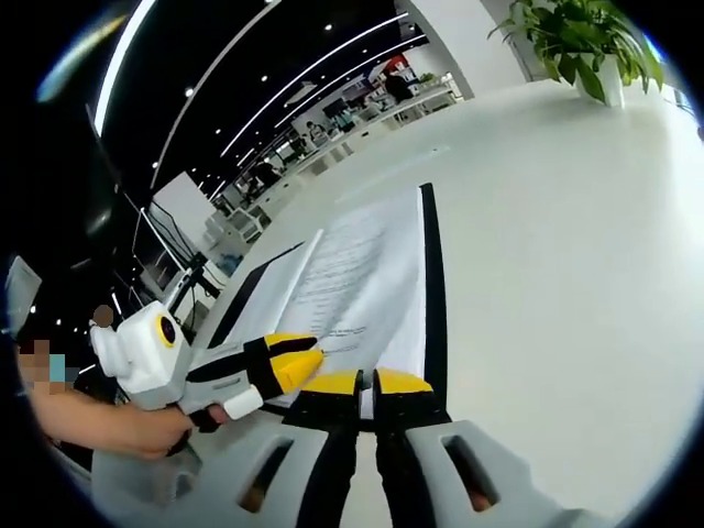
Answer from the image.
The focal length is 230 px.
the spot at x=506, y=342 depth - 117mm
the spot at x=254, y=452 depth value - 43mm
range to the spot at x=471, y=121 - 458mm
